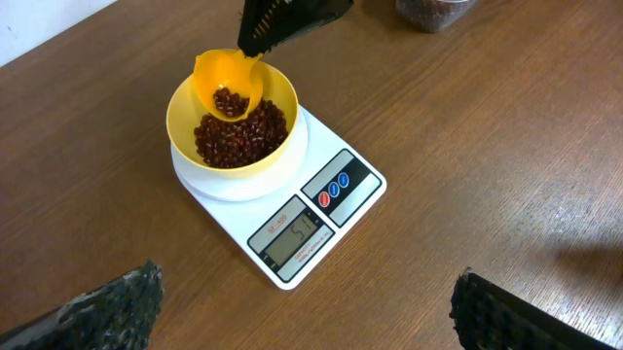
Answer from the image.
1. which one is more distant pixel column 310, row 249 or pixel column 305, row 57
It's pixel column 305, row 57.
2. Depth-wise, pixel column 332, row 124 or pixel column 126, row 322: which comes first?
Pixel column 126, row 322.
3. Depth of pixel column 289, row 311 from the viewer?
Close to 11.7 inches.
